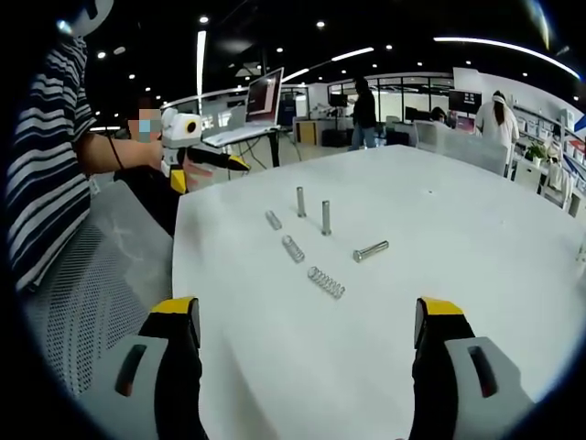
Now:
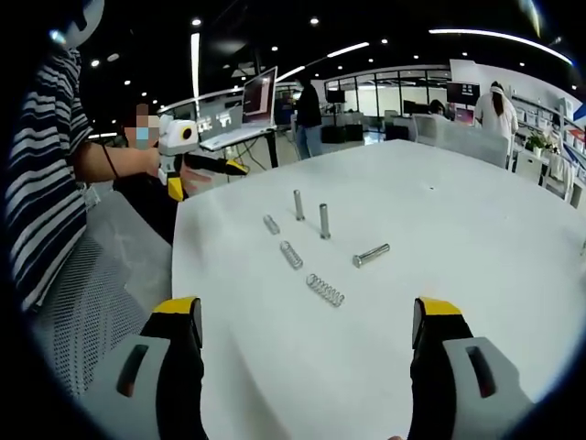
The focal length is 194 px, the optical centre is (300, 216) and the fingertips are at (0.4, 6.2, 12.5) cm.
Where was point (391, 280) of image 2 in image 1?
[390, 276]
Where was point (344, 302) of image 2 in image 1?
[344, 295]
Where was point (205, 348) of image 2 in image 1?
[203, 348]
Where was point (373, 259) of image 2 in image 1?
[372, 254]
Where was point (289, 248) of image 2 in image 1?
[291, 242]
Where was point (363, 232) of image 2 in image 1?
[363, 230]
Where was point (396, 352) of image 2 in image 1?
[395, 345]
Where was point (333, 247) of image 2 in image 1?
[334, 243]
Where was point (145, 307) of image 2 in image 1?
[143, 299]
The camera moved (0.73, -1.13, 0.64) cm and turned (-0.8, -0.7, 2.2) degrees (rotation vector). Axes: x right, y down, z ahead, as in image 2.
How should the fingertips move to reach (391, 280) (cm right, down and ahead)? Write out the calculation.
Match in image 1: (390, 276)
Lens distortion: too large to triangulate
Depth ≈ 21.7 cm
Right of the camera ≈ 11.5 cm
Down from the camera ≈ 8.1 cm
From the fingertips = (right, down, depth) − fingertips = (11.5, 8.1, 21.7) − (0.4, 6.2, 12.5) = (11.1, 1.9, 9.2) cm
Between the fingers? no
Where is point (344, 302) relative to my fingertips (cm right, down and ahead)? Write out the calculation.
Match in image 1: (344, 295)
Lens distortion: too large to triangulate
Depth ≈ 20.2 cm
Right of the camera ≈ 5.1 cm
Down from the camera ≈ 9.8 cm
From the fingertips = (right, down, depth) − fingertips = (5.1, 9.8, 20.2) − (0.4, 6.2, 12.5) = (4.7, 3.6, 7.7) cm
Between the fingers? no
